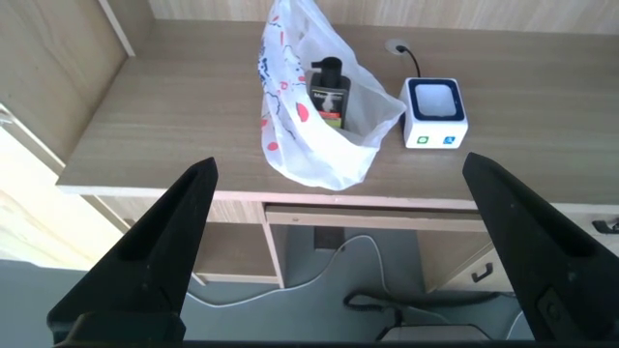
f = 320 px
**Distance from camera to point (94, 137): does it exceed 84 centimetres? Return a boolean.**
False

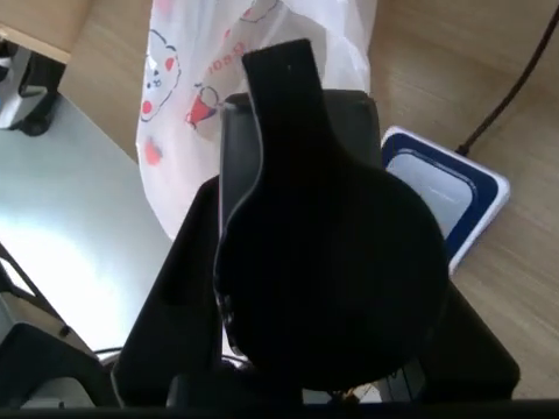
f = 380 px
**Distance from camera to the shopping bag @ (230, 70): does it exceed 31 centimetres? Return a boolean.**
True

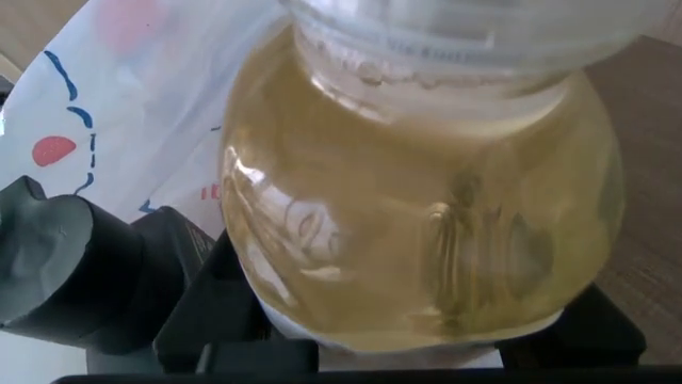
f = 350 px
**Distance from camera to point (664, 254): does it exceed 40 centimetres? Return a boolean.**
False

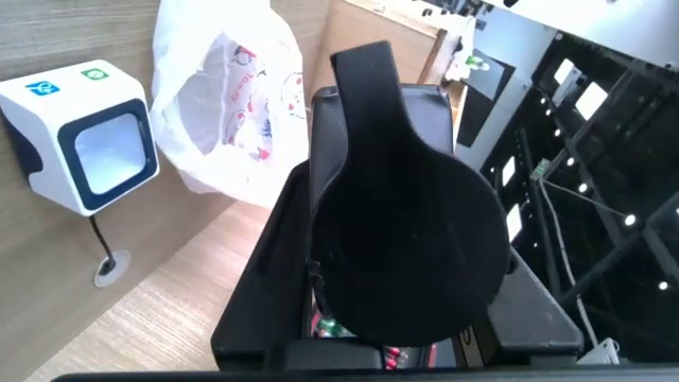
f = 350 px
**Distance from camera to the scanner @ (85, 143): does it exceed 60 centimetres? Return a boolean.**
False

